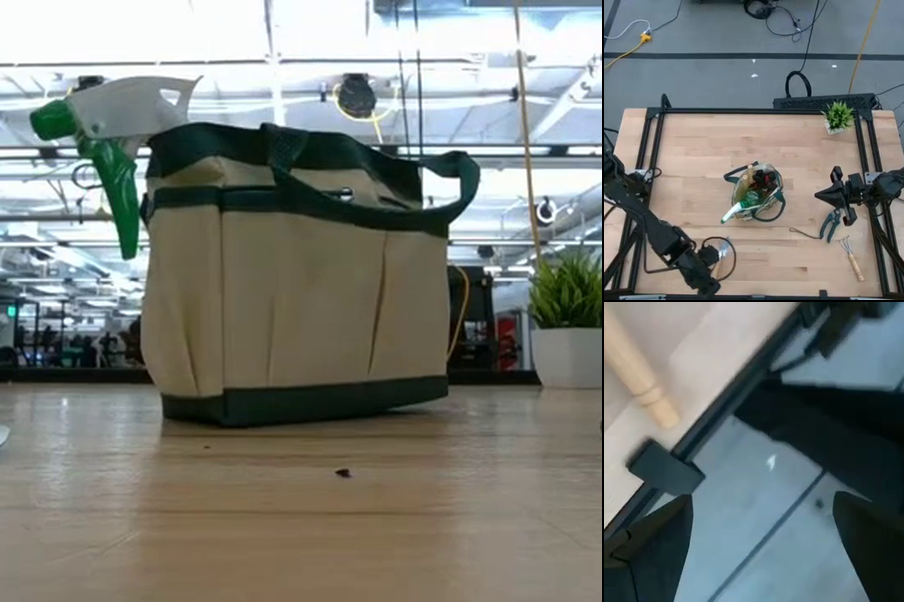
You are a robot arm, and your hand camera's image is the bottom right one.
[INFO] the wooden tool handle at pixel (622,364) z distance from camera: 0.134 m
[INFO] delta to the black frame rail at pixel (710,427) (gripper frame): left 0.030 m, up 0.008 m and forward 0.091 m
[INFO] offset from gripper axis to the wooden tool handle at pixel (622,364): left 0.067 m and up 0.052 m
